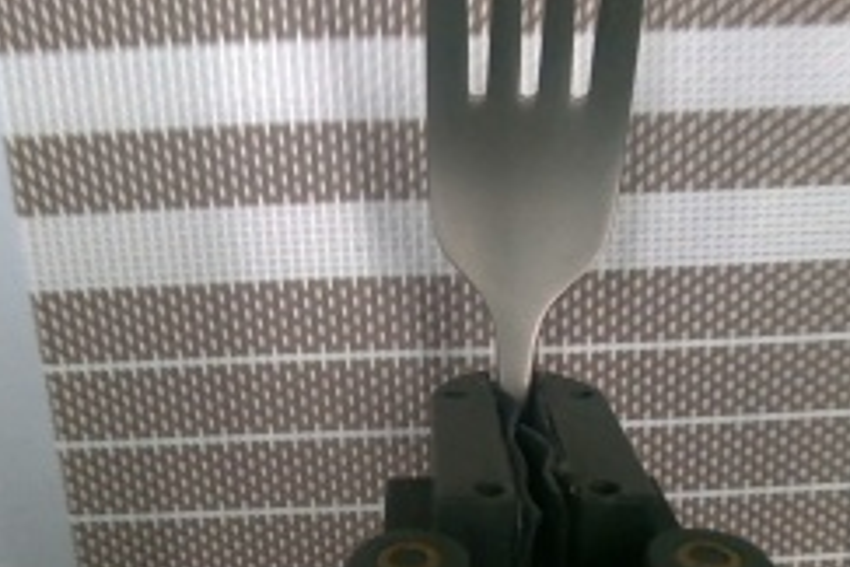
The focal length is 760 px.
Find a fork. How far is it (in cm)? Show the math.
Location: (522, 152)
Opposite edges: (431, 185), (613, 185)
Apparent size = 613 - 431 = 182 px
Physical size ~ 2.1 cm
Distance from the camera = focal length * physical size / apparent size = 760 * 2.1 / 182 = 8.8 cm
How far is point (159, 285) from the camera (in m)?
0.117
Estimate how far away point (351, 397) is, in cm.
12.3
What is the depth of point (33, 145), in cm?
11.1
